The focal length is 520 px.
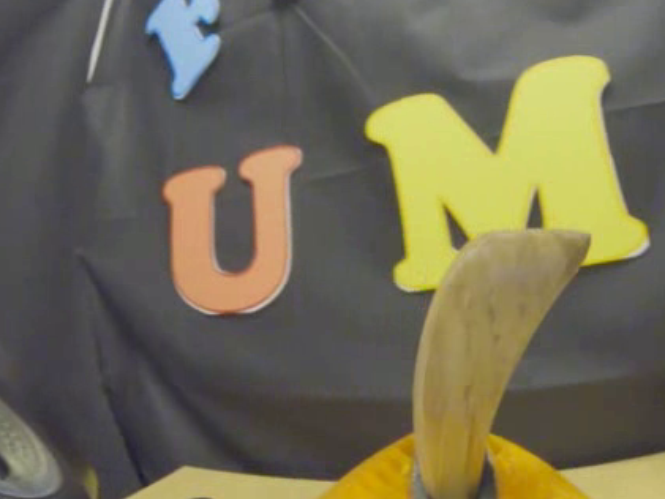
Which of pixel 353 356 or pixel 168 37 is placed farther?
pixel 168 37

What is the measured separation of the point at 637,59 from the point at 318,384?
713 millimetres

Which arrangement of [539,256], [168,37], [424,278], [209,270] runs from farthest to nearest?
[168,37]
[209,270]
[424,278]
[539,256]

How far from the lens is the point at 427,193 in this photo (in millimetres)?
712

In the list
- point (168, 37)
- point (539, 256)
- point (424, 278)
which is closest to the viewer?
point (539, 256)

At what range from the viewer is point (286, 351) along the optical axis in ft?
2.749

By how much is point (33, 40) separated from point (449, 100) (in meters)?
1.107

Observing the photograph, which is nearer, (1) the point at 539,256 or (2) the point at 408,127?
(1) the point at 539,256

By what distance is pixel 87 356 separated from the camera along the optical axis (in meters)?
1.101

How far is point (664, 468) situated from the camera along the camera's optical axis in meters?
0.558

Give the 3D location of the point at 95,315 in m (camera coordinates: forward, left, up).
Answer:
(1.123, 0.563, -0.169)

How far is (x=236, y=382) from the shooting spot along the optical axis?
0.896 m

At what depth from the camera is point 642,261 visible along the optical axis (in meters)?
0.550

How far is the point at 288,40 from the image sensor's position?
34.69 inches

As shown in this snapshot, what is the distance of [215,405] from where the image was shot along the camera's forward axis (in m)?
0.938

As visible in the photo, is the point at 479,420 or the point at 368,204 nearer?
the point at 479,420

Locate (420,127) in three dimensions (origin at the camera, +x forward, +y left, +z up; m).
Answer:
(0.720, -0.123, 0.200)

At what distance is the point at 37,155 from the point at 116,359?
1.848 feet

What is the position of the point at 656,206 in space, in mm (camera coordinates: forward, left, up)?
(541, -388, 61)

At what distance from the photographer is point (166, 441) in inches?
40.68

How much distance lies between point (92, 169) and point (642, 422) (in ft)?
4.147

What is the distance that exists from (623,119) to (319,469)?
2.567 ft

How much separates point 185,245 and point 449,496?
0.927m
